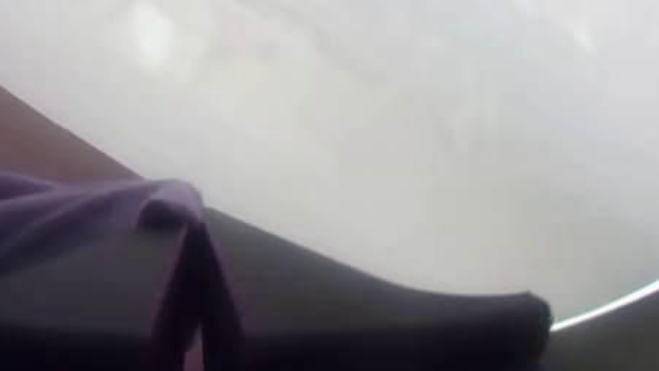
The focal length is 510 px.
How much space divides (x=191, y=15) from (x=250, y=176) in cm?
19.0

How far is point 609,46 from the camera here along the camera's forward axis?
1.536ft

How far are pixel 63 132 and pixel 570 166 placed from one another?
551 mm

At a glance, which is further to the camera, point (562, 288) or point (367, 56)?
point (562, 288)

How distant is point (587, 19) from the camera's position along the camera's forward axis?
458 millimetres

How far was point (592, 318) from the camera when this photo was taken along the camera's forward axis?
725 mm

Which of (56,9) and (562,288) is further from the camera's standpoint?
(562,288)

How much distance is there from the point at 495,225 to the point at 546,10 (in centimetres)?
28.4

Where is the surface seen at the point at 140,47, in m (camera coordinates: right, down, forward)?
(-0.190, -0.138, 0.470)

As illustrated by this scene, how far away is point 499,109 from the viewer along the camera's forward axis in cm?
54.4

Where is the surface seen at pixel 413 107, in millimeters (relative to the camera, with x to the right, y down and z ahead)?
(94, -82, 551)

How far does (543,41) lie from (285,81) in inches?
11.19

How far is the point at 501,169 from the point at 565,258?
7.89 inches

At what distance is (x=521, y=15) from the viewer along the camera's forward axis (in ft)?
1.557

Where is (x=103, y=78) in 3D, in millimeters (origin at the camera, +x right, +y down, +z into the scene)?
(-223, -104, 457)

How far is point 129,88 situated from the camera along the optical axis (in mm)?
473

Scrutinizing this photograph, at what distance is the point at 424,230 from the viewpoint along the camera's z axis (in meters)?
0.650

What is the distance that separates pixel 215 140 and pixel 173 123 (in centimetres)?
4.9

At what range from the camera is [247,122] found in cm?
53.7

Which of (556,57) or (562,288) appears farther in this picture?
(562,288)

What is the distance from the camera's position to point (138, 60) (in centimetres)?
47.2
